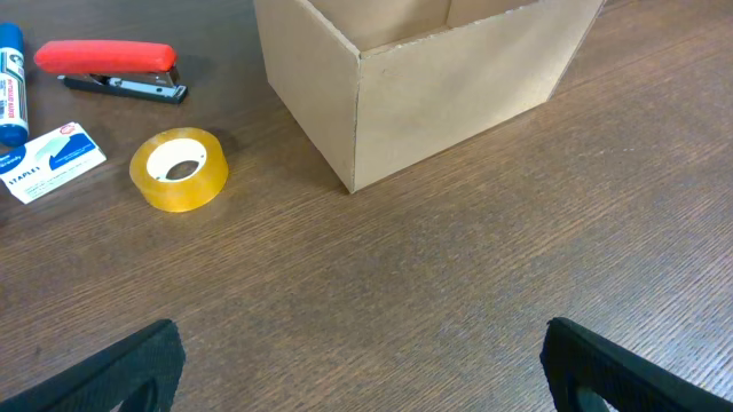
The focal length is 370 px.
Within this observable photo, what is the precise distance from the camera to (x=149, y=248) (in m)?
0.217

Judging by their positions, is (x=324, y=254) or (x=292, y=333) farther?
(x=324, y=254)

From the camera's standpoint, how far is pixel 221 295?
20.4cm

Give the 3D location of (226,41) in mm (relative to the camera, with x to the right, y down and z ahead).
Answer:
(-126, -148, 332)

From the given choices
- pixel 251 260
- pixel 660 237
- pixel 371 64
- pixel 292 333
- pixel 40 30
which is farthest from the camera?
pixel 40 30

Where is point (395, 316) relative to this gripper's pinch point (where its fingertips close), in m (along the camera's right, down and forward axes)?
(0.017, 0.027, 0.109)

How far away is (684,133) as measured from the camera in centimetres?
30.1

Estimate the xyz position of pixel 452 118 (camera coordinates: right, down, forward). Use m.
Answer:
(0.057, -0.059, 0.247)

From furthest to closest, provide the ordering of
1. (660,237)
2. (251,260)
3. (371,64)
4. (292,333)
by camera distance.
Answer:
(660,237)
(251,260)
(292,333)
(371,64)

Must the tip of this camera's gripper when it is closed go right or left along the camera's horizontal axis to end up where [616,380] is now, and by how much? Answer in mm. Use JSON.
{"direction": "right", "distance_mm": 48}

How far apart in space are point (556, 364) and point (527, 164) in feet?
0.681

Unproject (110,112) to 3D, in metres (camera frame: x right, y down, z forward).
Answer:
(-0.191, -0.070, 0.275)

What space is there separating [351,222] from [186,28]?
10.14 inches

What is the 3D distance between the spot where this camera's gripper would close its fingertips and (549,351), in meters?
0.047

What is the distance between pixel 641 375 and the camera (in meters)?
0.064

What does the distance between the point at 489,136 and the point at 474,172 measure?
0.039 metres

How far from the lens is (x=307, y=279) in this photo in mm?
213

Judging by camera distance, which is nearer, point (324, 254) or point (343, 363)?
point (343, 363)

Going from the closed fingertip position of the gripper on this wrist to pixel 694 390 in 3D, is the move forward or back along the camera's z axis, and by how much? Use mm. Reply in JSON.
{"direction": "back", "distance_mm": 35}

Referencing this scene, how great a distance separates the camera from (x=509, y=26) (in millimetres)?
207

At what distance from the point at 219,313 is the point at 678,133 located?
1.210 feet

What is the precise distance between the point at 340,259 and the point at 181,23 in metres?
0.284

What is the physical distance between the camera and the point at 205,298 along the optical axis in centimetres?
20.3

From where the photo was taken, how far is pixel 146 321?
0.638 feet

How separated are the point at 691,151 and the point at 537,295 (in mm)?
197

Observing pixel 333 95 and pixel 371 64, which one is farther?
pixel 333 95

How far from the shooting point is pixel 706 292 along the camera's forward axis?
223 mm
